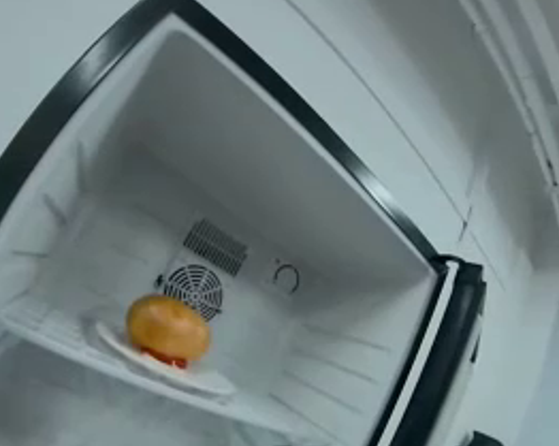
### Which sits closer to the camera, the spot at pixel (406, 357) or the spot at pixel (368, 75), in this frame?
The spot at pixel (406, 357).

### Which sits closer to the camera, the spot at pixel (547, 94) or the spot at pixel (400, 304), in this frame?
The spot at pixel (400, 304).

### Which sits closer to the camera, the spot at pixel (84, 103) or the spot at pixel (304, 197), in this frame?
The spot at pixel (84, 103).

